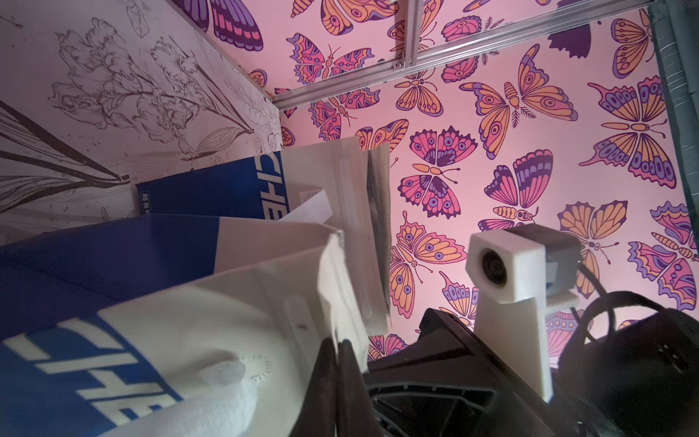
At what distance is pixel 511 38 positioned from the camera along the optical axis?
0.60m

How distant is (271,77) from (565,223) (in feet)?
2.61

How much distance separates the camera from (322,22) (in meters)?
0.50

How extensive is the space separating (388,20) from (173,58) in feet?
1.39

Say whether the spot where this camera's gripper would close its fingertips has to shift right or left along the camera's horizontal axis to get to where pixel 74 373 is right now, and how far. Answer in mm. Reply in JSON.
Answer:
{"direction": "left", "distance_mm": 107}

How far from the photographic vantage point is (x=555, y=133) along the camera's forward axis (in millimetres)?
589

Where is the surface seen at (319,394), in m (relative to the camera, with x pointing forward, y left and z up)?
(0.065, 0.005, -0.045)

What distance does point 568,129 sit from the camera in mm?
582

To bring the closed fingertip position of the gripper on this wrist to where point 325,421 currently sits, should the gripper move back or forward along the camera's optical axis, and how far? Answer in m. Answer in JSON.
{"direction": "back", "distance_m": 0.038}

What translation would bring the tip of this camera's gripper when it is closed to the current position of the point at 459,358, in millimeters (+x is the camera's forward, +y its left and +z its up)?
(57, -76, -33)

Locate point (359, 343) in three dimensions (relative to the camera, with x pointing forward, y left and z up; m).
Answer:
(0.117, -0.011, -0.058)

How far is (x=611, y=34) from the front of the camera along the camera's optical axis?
1.853ft

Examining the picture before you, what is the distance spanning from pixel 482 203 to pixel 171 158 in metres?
0.67

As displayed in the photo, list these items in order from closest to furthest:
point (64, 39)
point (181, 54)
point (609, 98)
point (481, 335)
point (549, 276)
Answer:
point (549, 276) → point (481, 335) → point (64, 39) → point (181, 54) → point (609, 98)

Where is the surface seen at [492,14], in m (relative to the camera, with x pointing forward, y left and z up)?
(0.552, -0.350, 0.424)

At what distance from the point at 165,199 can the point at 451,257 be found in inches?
24.71

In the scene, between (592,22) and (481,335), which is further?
(592,22)

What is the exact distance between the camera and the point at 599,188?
0.57m

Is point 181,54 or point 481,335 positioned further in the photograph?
point 181,54

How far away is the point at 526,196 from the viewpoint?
602 millimetres

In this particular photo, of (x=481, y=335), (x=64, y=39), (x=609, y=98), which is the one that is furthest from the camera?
(x=609, y=98)

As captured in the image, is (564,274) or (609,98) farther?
(609,98)

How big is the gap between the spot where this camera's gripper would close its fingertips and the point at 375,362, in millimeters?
67

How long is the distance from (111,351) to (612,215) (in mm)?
860

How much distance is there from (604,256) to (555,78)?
407 mm

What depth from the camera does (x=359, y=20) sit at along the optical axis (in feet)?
1.67

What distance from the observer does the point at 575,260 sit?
0.418ft
